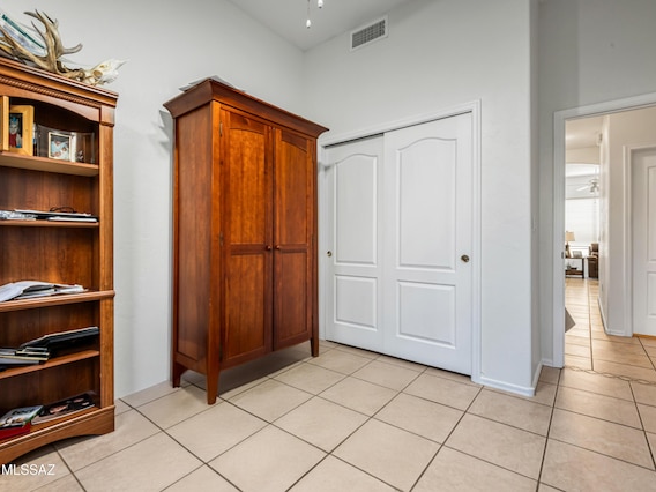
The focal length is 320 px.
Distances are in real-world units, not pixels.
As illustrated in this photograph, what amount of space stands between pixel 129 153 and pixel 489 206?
271 cm

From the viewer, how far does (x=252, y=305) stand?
8.02ft

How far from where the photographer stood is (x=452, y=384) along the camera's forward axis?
2.54m

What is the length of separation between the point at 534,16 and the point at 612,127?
229 centimetres

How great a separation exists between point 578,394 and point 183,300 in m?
3.03

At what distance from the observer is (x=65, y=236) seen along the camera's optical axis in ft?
6.44

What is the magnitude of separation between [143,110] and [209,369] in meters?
1.92

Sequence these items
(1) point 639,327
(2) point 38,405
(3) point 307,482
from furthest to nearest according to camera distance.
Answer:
1. (1) point 639,327
2. (2) point 38,405
3. (3) point 307,482

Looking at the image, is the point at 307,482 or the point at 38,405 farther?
the point at 38,405

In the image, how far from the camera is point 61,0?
1.95 meters

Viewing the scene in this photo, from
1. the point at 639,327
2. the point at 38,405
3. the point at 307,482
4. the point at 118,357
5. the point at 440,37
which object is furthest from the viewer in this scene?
the point at 639,327

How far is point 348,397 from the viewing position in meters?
2.29

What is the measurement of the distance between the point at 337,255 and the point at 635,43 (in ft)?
10.0

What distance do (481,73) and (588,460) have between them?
8.61 feet

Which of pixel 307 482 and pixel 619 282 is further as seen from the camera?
pixel 619 282

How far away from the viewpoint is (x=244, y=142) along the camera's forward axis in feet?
7.75

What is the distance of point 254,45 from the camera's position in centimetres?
316

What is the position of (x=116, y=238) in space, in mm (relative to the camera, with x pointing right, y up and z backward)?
(-1482, 53, -2216)

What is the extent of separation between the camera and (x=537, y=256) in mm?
2834

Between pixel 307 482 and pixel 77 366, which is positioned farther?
pixel 77 366

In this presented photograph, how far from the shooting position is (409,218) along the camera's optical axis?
293cm

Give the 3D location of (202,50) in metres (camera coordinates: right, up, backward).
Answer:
(-1.07, 1.67, -2.71)

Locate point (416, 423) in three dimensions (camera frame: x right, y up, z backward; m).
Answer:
(0.55, -1.10, -1.98)
